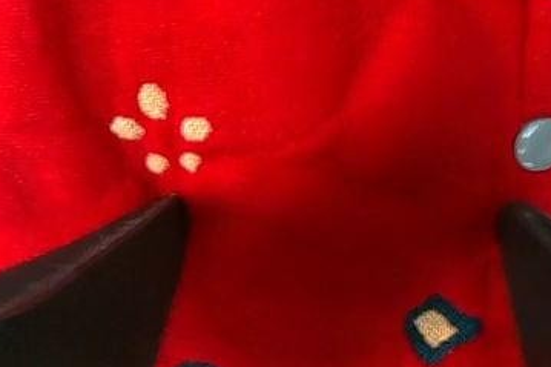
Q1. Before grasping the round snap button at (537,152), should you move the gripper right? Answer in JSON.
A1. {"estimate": true}

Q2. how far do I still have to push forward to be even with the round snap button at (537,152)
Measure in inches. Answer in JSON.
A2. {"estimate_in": 0.3}

